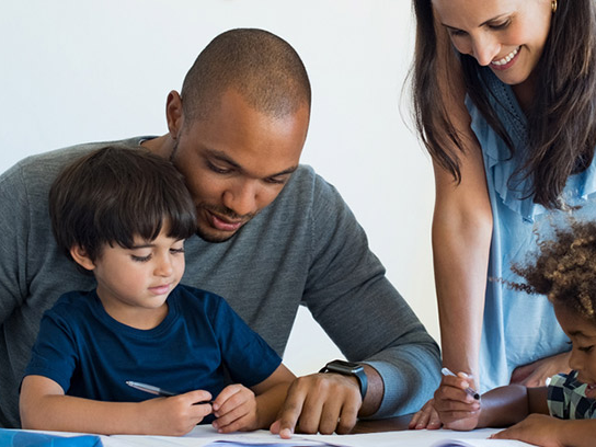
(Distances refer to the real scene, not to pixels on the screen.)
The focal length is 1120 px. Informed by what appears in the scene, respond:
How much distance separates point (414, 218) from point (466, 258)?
1862 mm

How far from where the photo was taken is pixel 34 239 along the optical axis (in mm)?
1520

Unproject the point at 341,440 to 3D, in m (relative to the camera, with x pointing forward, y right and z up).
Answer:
(1.18, 0.05, -0.23)

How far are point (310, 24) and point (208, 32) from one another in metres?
0.38

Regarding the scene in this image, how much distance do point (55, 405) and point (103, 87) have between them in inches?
58.6

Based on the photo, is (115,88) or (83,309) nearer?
(83,309)

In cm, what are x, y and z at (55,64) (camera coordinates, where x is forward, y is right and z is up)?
(252, -55, 36)

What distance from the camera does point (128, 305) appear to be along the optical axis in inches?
56.4

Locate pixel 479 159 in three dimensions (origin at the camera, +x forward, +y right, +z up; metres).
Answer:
(1.67, 0.27, 0.10)

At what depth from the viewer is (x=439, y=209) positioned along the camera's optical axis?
167 centimetres

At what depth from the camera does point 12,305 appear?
155 centimetres

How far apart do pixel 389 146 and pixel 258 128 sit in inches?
77.8

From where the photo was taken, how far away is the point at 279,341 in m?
1.67

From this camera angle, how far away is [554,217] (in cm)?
161

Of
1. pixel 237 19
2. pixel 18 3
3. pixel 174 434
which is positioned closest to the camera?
pixel 174 434

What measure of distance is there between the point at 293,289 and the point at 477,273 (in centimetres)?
27

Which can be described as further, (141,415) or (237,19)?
(237,19)

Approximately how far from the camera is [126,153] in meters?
1.46

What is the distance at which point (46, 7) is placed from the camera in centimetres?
249

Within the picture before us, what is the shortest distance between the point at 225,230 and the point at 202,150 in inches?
5.0

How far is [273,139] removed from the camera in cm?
145

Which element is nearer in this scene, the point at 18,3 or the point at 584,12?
the point at 584,12

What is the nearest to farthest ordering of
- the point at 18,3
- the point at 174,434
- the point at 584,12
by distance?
the point at 174,434 < the point at 584,12 < the point at 18,3
